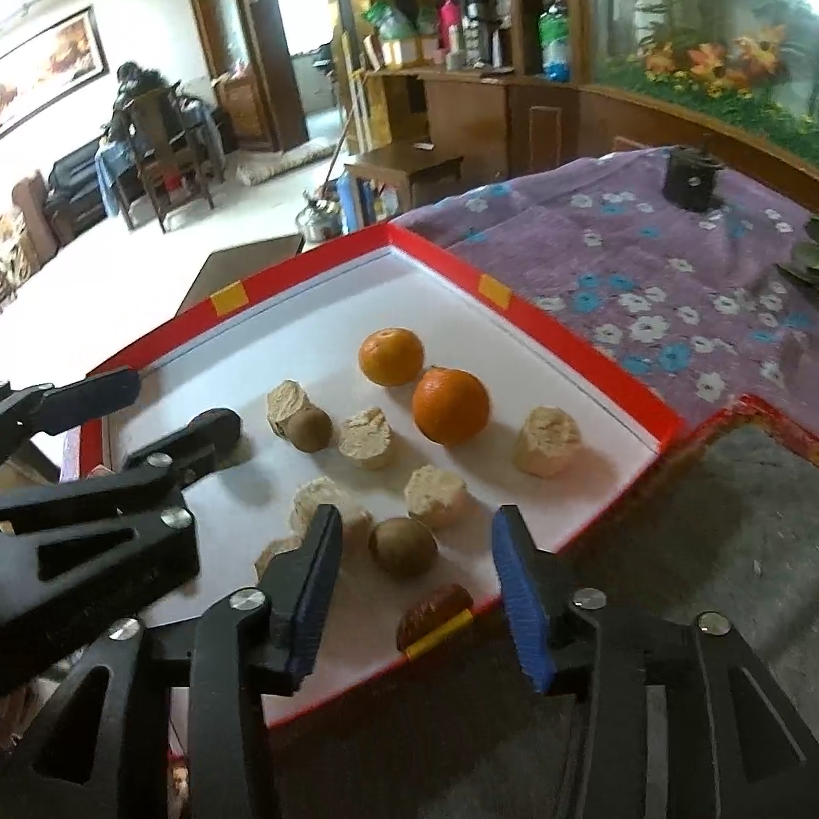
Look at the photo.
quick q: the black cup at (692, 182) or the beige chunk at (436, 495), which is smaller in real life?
the beige chunk
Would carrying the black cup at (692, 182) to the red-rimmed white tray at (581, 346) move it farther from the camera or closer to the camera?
closer
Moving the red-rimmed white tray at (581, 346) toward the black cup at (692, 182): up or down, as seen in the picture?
up
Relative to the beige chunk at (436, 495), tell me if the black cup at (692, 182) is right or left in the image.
right
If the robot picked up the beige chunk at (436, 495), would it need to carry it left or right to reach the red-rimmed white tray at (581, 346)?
right
